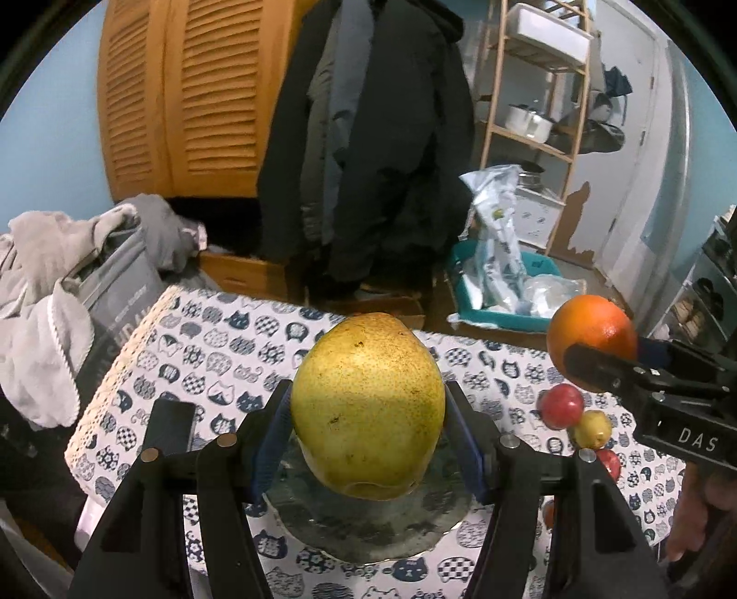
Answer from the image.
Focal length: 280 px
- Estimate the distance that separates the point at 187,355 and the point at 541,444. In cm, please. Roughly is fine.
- 57 cm
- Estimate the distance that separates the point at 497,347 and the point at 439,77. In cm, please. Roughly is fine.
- 55 cm
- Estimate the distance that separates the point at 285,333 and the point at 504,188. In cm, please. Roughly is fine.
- 58 cm
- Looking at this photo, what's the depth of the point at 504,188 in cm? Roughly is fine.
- 57 cm
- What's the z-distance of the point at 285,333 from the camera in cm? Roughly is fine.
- 43 cm
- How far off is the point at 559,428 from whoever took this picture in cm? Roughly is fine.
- 33 cm
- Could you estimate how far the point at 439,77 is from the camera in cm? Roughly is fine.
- 43 cm
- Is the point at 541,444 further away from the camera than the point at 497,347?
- nope
